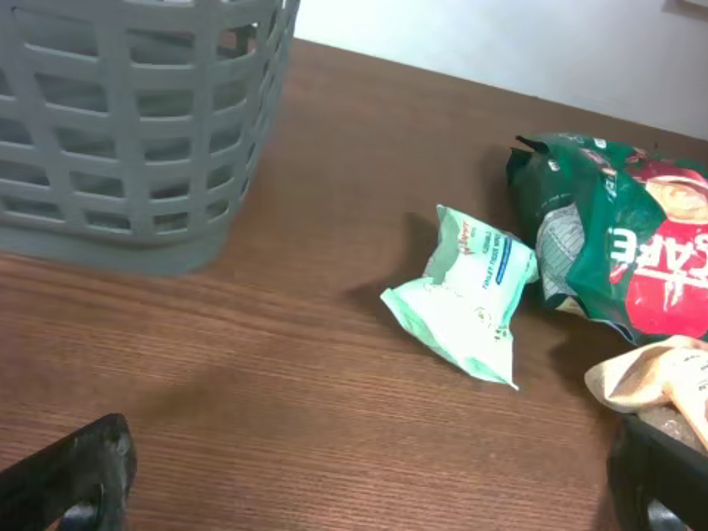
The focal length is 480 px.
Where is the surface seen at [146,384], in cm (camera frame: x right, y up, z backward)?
(-10.1, -5.8, -23.7)

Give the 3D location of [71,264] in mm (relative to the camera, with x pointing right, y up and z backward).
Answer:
(-160, 0, -276)

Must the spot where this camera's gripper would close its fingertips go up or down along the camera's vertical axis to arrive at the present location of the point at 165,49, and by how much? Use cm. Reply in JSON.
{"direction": "up", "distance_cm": 11.5}

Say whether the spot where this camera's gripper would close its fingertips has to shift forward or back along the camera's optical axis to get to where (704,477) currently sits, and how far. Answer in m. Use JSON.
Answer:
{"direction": "back", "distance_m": 0.028}

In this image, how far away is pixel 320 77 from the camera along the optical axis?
1.652 feet

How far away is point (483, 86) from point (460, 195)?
0.25m

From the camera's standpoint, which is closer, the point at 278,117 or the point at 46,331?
the point at 46,331

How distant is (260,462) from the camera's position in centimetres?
22.2

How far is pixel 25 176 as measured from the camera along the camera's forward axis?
0.738 ft

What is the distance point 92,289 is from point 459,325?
0.20 m

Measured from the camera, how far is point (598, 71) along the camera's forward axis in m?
0.57

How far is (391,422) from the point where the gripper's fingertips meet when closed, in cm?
16.1

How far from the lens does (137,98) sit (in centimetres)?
19.4

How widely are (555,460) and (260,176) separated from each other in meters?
0.27

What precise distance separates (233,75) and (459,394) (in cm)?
19.8

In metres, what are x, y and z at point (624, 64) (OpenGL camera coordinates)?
(0.329, 0.244, -0.563)

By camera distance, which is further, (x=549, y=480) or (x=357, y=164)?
(x=357, y=164)

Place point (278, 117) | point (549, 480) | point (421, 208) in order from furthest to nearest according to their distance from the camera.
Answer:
point (278, 117), point (421, 208), point (549, 480)

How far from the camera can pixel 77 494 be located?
3.14 inches

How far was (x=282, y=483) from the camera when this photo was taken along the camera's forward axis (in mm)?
217

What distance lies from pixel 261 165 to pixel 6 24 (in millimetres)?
216

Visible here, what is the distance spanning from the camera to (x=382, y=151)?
0.43m

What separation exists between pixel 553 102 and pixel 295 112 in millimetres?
349

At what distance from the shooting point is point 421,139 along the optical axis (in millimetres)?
457

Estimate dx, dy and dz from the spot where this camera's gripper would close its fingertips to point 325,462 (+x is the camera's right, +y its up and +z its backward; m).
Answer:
(-0.017, -0.059, -0.132)

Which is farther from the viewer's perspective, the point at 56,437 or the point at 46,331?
the point at 46,331

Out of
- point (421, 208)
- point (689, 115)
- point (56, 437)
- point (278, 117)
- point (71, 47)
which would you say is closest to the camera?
point (71, 47)
